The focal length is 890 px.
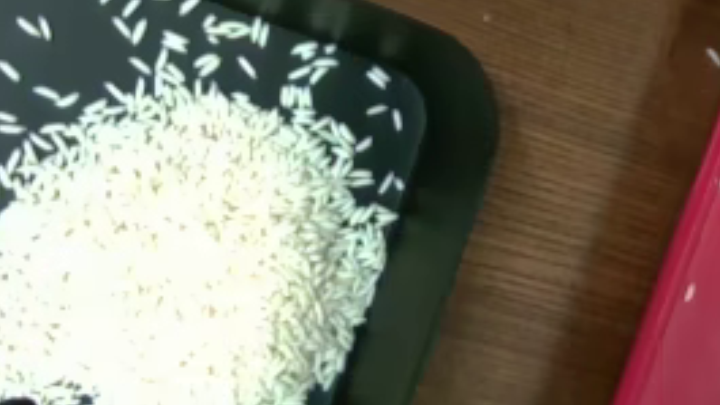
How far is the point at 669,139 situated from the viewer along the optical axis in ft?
0.856

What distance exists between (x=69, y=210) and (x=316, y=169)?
0.064 m

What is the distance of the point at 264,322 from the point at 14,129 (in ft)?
0.267

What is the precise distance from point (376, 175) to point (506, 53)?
52mm

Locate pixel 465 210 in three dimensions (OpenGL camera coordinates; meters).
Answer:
(0.029, -0.002, -0.240)

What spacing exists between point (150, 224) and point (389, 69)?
76 mm

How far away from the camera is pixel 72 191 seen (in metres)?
0.240

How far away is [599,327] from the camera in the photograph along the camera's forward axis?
26.7 cm

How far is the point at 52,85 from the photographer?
0.775 ft

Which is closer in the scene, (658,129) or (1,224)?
(1,224)

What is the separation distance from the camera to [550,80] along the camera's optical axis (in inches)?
10.00

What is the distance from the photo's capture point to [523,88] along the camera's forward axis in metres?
0.253

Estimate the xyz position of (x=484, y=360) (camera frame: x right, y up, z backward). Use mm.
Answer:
(38, -47, -264)

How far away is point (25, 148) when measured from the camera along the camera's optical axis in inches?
9.36

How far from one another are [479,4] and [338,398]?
119mm

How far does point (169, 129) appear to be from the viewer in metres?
0.241

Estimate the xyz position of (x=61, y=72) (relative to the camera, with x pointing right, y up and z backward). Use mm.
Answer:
(-75, 34, -236)

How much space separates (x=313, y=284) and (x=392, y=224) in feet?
0.089

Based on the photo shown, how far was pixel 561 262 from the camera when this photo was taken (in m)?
0.263
